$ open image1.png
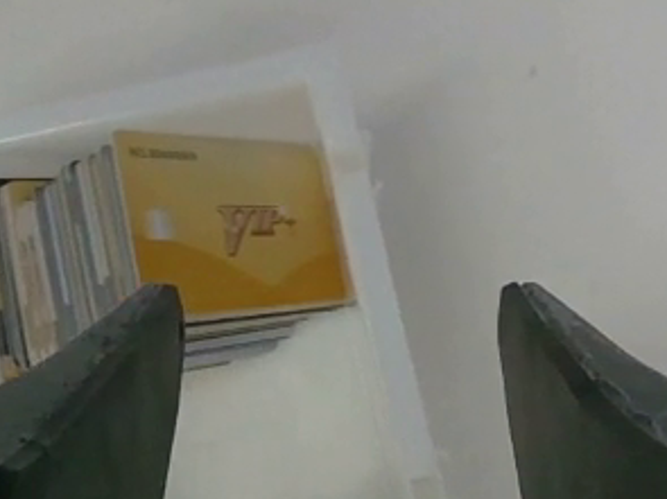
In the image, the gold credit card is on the left.
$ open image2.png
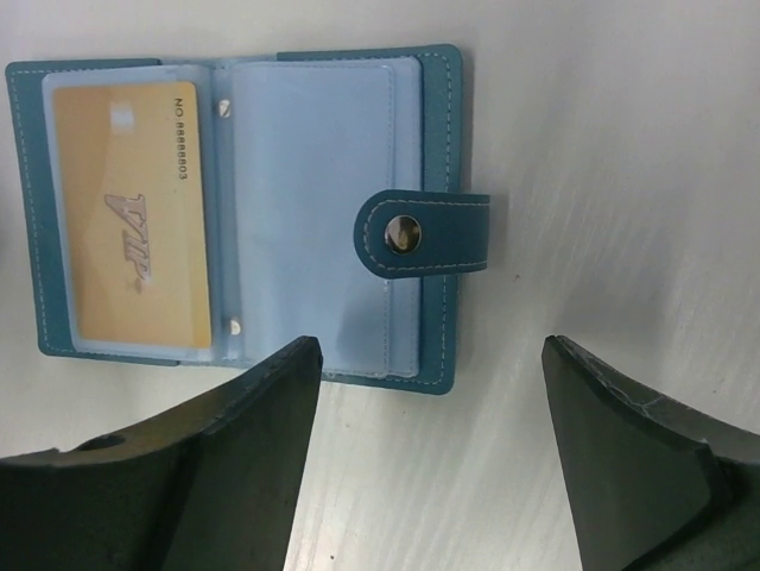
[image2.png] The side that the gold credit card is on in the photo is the left.
